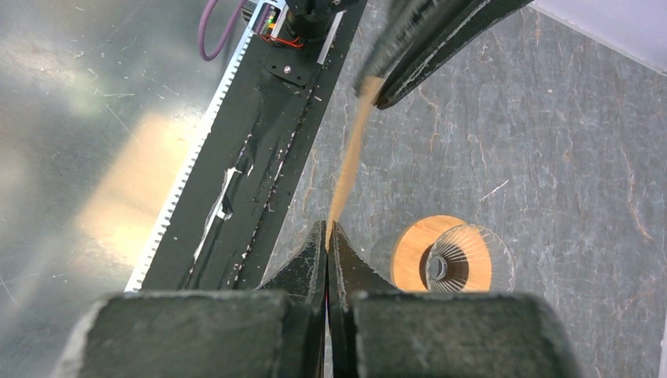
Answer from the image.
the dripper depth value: 390 mm
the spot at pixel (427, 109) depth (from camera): 565 mm
